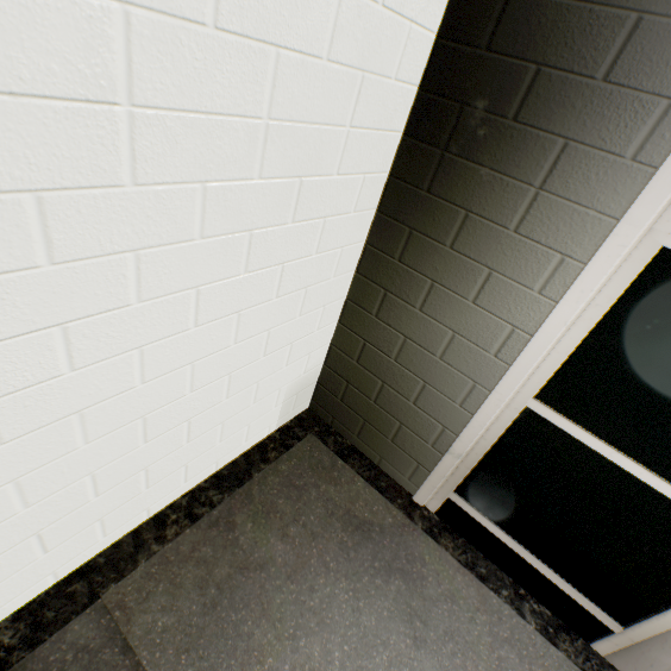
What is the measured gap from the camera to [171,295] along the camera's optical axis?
1159 millimetres

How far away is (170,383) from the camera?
1378 millimetres

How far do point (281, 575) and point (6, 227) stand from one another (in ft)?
5.71

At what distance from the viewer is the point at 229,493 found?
6.56ft

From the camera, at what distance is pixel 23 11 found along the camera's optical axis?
604mm

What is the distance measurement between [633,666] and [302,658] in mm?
1641

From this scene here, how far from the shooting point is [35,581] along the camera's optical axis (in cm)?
138

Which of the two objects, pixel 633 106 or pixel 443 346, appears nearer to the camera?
pixel 633 106

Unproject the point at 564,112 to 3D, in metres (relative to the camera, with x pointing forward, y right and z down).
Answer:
(1.33, 0.76, -0.74)

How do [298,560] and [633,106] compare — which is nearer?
[633,106]

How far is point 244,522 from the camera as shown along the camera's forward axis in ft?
6.23

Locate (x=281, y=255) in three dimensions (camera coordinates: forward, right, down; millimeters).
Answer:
(1478, -212, -309)

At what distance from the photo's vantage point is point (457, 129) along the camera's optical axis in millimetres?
1541

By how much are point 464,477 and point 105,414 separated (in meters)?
1.95

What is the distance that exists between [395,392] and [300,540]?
3.04 ft

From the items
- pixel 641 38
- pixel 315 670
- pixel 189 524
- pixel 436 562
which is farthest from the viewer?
pixel 436 562

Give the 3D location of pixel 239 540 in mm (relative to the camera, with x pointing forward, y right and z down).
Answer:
(1825, -473, 1013)

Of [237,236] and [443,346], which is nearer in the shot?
[237,236]

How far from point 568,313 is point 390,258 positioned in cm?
79

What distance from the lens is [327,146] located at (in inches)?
53.1

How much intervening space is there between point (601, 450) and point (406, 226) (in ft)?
4.40

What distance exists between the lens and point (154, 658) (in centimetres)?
140

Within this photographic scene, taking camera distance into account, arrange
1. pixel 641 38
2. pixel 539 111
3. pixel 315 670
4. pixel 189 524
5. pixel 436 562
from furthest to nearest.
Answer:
pixel 436 562, pixel 189 524, pixel 315 670, pixel 539 111, pixel 641 38
